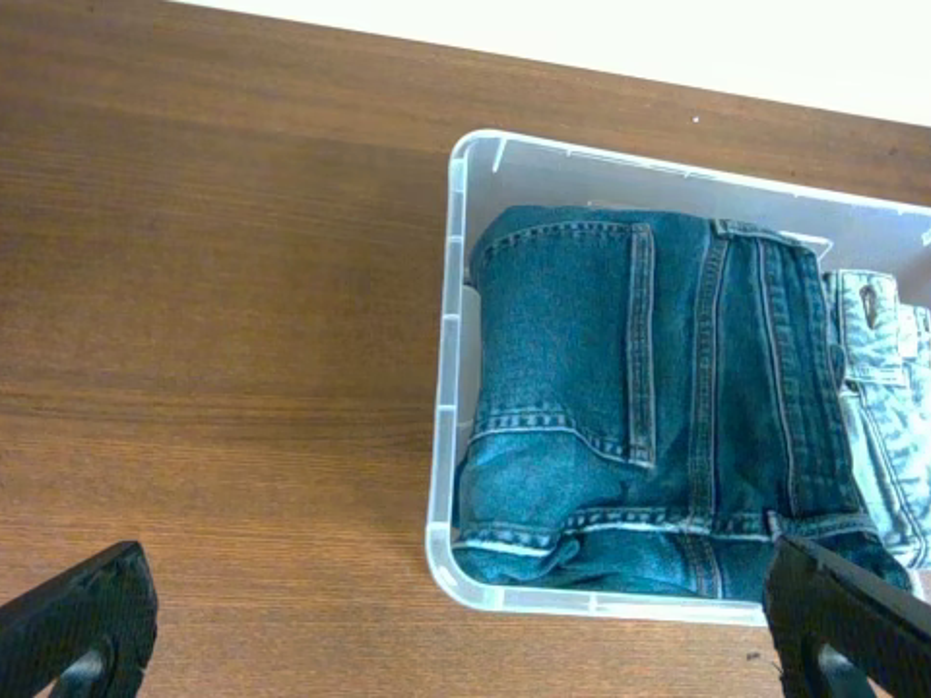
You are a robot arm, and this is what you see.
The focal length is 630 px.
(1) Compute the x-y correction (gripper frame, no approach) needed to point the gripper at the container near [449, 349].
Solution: left: 8 millimetres and down: 68 millimetres
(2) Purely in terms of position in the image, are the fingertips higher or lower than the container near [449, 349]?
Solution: lower
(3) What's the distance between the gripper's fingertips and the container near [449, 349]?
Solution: 226 millimetres
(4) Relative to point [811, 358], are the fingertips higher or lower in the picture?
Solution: lower
